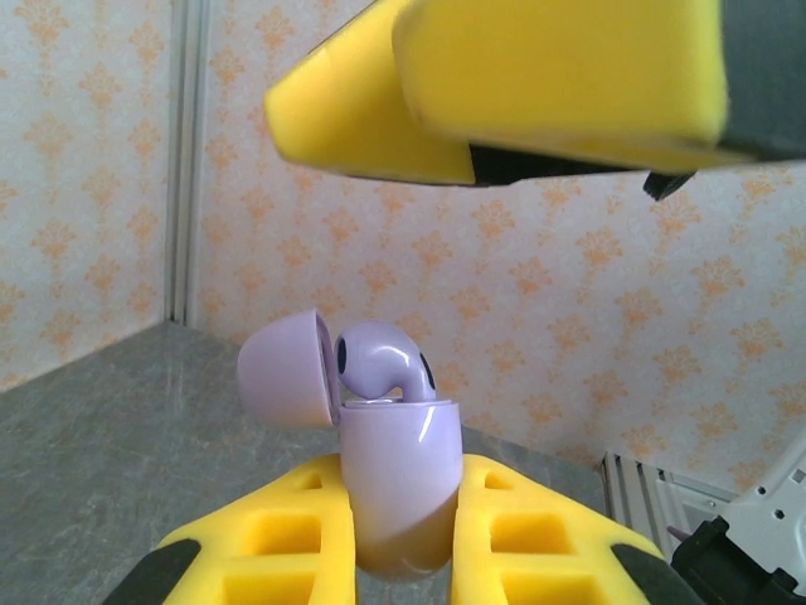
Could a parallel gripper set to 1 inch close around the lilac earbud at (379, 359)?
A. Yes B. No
A
